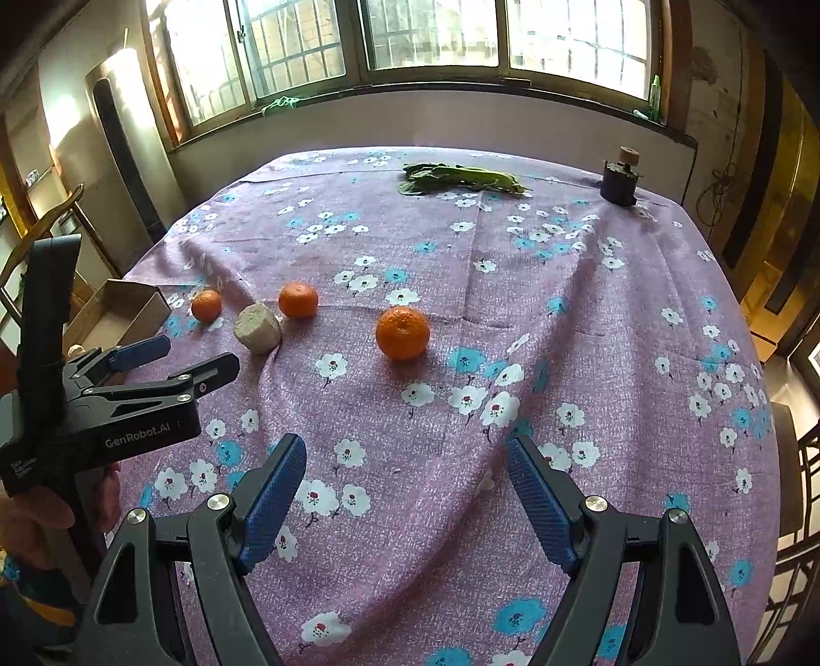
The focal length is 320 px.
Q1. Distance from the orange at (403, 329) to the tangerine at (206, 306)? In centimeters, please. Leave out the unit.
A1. 20.8

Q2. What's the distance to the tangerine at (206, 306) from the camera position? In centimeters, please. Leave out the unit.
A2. 26.7

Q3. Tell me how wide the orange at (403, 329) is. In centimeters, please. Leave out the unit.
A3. 3.7

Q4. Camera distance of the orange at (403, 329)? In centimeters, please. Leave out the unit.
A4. 20.8

